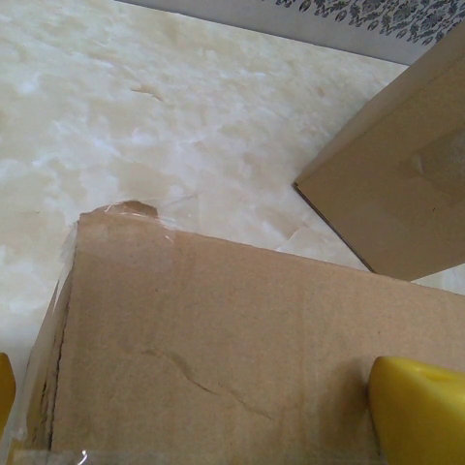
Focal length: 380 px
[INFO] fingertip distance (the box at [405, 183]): 10.3 inches
